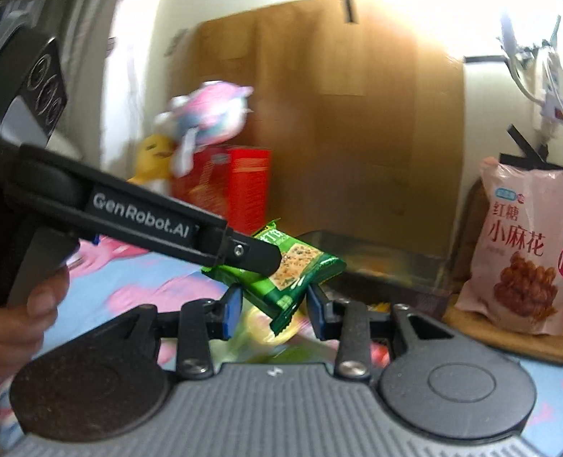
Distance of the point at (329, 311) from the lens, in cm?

Roughly 10 centimeters.

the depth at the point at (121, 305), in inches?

Roughly 11 inches.

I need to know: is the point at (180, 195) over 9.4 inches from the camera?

Yes.

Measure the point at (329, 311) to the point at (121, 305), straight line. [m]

Roughly 0.30 meters.

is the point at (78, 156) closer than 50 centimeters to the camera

No.

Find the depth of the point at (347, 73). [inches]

Roughly 16 inches.

